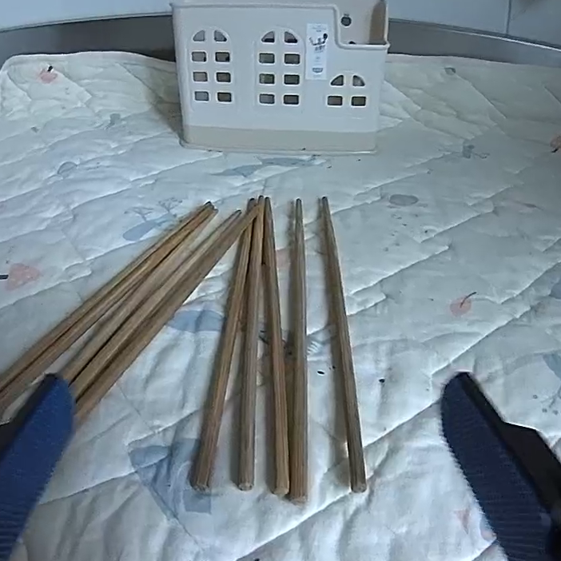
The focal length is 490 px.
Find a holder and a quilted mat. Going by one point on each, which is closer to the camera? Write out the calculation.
Holder: pixel (278, 72), depth ≈ 41.5 cm
Quilted mat: pixel (534, 260), depth ≈ 31.3 cm
Depths: 31.3 < 41.5
Answer: quilted mat
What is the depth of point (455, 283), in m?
0.298
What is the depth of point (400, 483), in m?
0.191
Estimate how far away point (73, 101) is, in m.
0.569
